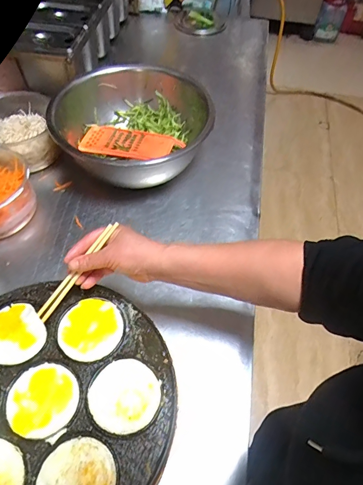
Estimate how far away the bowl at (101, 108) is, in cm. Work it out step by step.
Edges: (46, 124), (214, 124)
Actual size ≈ 36.0 cm
Apparent size = 214 - 46 = 168 px
Focal length ≈ 360 px
Distance from the camera = focal length * actual size / apparent size = 360 * 36.0 / 168 = 77.1 cm
